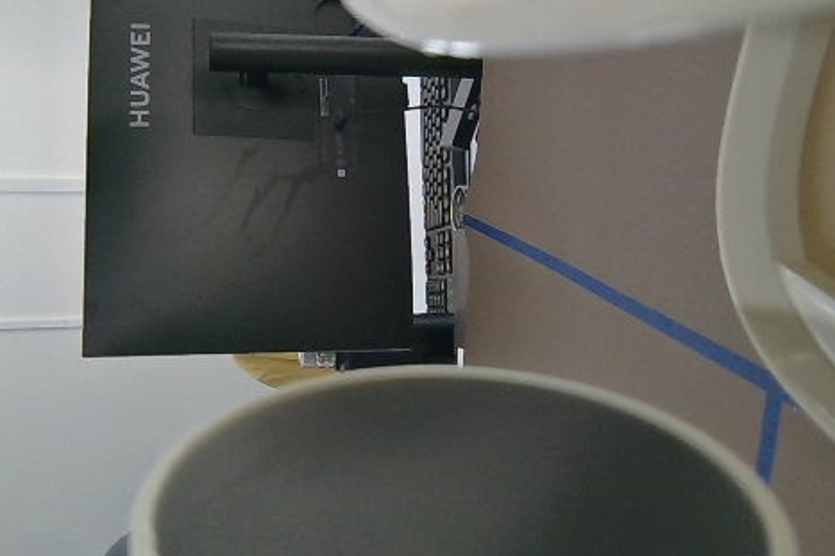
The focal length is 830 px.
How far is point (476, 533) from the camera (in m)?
0.146
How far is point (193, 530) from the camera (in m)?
0.128
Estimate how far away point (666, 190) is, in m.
0.455
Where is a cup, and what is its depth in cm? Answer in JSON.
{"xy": [392, 522], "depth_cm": 14.7}
